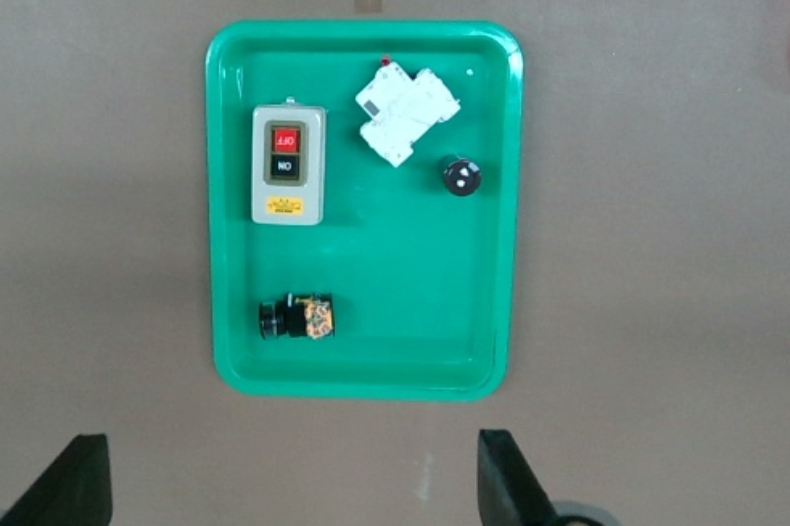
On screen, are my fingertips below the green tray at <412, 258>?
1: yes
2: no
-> 1: yes
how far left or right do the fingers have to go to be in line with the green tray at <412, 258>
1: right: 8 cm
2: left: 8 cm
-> 1: right: 8 cm
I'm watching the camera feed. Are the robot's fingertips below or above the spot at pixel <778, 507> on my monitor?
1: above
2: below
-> 1: above
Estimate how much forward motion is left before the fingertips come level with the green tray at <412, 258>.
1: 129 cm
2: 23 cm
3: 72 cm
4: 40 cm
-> 4: 40 cm
